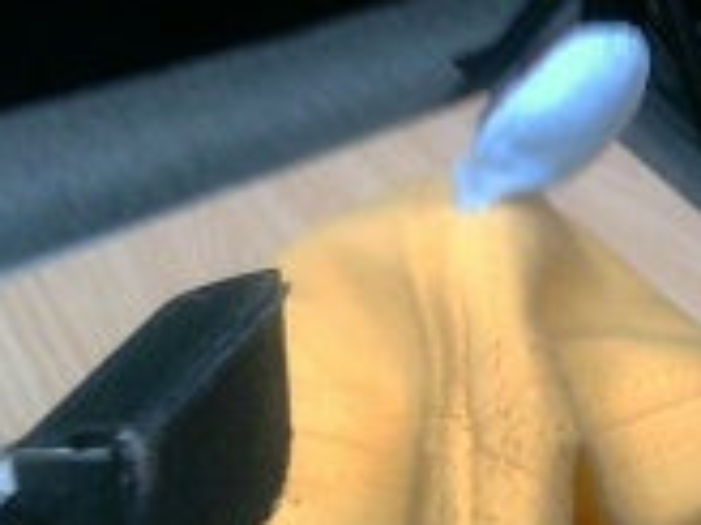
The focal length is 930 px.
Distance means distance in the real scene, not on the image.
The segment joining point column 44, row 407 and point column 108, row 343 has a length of 1.8 inches.
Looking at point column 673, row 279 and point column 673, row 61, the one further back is point column 673, row 61.
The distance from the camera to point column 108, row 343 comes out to 19.7 inches.
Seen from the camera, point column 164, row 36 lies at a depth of 59.7 inches.
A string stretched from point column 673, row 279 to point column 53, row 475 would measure 19.2 inches.
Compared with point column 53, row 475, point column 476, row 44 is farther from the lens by 62.2 inches.
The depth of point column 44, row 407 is 18.6 inches.
